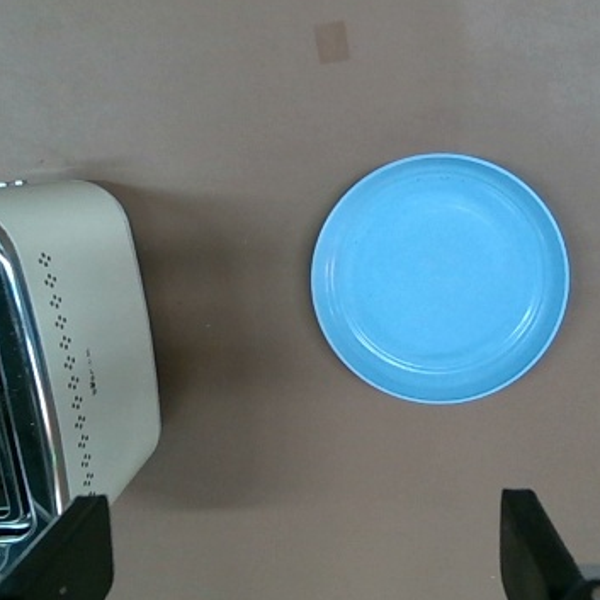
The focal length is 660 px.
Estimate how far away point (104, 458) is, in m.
0.443
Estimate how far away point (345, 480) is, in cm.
57.1
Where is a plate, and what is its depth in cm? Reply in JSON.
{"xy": [439, 257], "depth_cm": 52.3}
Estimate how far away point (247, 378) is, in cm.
56.0
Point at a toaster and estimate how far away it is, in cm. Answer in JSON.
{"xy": [0, 288], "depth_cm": 36.7}
